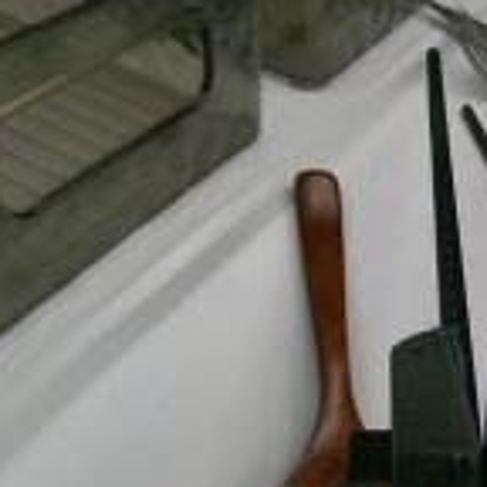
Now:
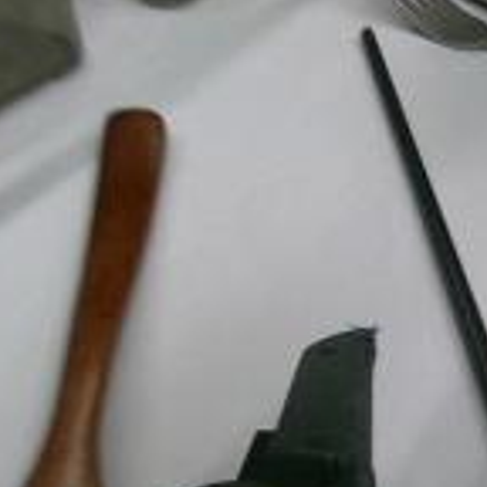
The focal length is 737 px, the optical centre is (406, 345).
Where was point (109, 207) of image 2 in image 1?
[315, 244]
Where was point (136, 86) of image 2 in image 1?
[302, 151]
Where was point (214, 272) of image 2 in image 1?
[392, 291]
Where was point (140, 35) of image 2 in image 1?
[296, 112]
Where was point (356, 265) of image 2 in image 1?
out of view
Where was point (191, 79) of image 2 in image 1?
[341, 145]
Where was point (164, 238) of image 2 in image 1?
[350, 266]
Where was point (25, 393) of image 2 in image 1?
[280, 375]
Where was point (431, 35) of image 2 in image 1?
out of view
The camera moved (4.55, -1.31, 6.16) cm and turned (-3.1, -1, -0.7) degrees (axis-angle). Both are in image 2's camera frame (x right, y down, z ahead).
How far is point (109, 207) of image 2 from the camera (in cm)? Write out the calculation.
In image 1: (315, 244)
Lens distortion: small
With the camera's turn undone = (315, 244) rotated by (3.1, 1, 0.7) degrees = (329, 202)
Parallax in x = 329 - 109 = 220 px
Pixels from centre = 329 - 406 = -77 px
Depth = (focal length * move right - pixels from centre * move ahead) / parallax = (737 * 4.55 - (-77) * 6.16) / 220 = (3353.35 - (-474.32)) / 220 = 3827.67 / 220 = 17.4 cm
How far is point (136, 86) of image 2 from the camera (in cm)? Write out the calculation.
In image 1: (302, 151)
Lens distortion: small
With the camera's turn undone = (302, 151) rotated by (3.1, 1, 0.7) degrees = (316, 107)
Parallax in x = 316 - 136 = 180 px
Pixels from centre = 316 - 406 = -90 px
Depth = (focal length * move right - pixels from centre * move ahead) / parallax = (737 * 4.55 - (-90) * 6.16) / 180 = (3353.35 - (-554.4)) / 180 = 3907.75 / 180 = 21.7 cm
